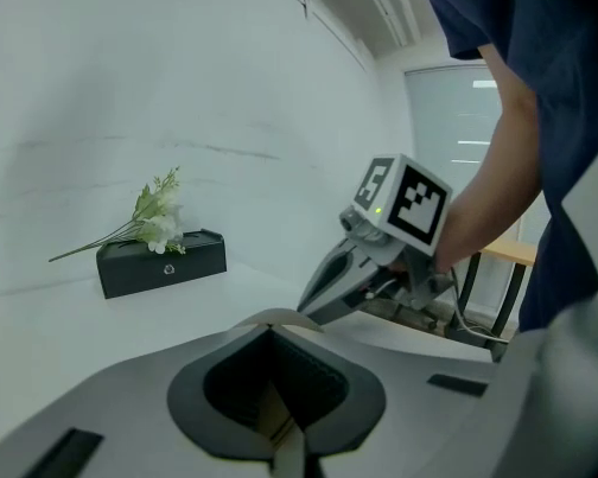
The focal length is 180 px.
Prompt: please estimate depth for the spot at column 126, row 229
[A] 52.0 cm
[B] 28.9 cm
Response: B

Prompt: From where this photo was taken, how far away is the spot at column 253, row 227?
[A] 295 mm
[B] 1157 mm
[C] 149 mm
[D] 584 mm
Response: D

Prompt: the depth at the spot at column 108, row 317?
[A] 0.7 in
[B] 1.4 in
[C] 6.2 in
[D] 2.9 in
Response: C

